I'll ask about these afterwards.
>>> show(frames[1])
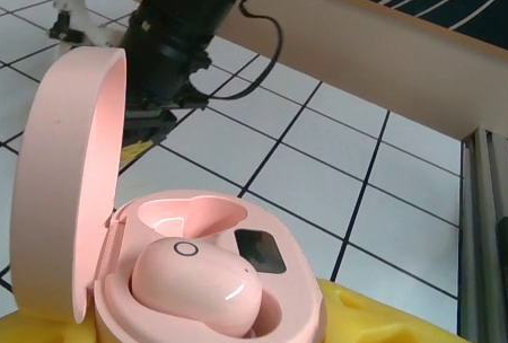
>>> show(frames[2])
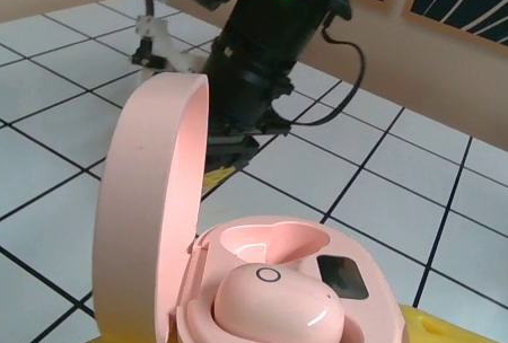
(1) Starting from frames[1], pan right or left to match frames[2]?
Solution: left
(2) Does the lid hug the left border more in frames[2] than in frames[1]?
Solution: no
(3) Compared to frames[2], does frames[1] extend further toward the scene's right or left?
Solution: right
